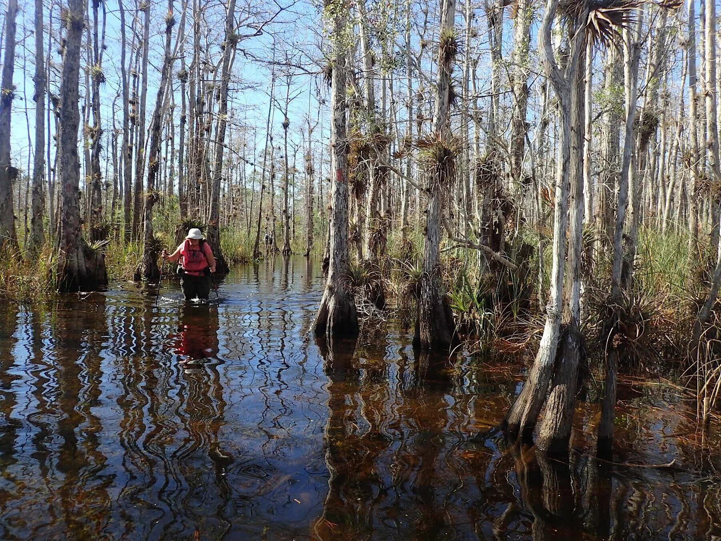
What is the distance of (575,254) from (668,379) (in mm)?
3209

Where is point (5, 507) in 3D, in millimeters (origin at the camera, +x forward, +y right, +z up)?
(2926, -2137, -1424)

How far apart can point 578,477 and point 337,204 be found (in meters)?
5.50

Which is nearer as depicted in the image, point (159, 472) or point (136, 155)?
point (159, 472)

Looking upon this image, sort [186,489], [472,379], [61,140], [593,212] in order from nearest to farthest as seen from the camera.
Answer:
1. [186,489]
2. [472,379]
3. [593,212]
4. [61,140]

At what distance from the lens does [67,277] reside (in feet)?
37.1

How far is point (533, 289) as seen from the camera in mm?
7633

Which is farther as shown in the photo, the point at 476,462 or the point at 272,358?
the point at 272,358

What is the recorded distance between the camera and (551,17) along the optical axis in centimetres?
354

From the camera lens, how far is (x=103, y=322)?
8430mm

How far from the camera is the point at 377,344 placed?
7656mm

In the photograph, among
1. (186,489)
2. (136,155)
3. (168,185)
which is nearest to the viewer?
(186,489)

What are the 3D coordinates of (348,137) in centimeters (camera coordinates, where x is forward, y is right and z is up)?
(810, -20, 222)

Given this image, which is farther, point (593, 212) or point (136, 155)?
point (136, 155)

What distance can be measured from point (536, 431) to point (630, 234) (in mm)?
2348

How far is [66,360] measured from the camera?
6078mm

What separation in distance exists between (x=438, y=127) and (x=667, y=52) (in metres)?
2.98

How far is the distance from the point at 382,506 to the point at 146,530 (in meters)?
1.42

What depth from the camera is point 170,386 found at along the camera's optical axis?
5.25 metres

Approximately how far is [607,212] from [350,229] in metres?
6.60

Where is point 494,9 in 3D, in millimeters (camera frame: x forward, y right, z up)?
(7125, 1962, 3827)

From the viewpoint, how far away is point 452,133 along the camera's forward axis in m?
7.43

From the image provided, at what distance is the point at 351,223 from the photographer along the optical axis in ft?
39.8
